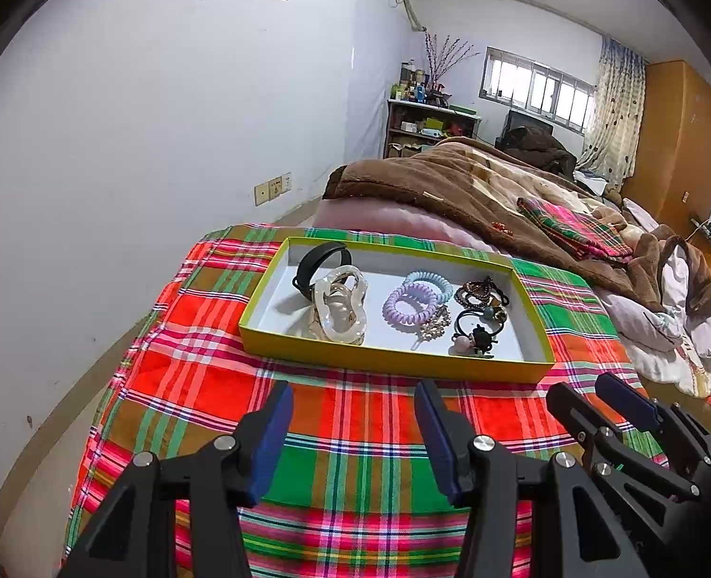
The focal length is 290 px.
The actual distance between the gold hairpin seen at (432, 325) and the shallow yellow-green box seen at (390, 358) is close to 3 inches.
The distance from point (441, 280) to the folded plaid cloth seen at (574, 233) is 21 inches.
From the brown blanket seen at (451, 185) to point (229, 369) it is 23 inches.
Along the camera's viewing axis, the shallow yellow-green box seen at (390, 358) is 8 inches out.
